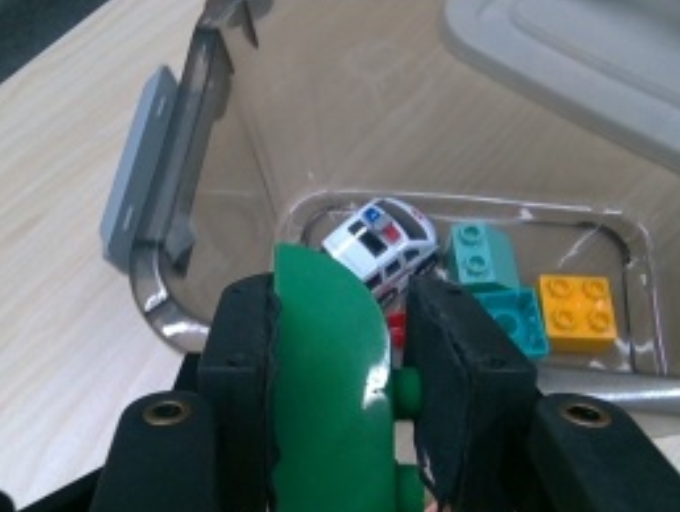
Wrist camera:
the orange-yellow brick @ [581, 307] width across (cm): 3
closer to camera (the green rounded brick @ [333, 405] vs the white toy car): green rounded brick
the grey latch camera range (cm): 21
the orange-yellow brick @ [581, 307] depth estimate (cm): 26
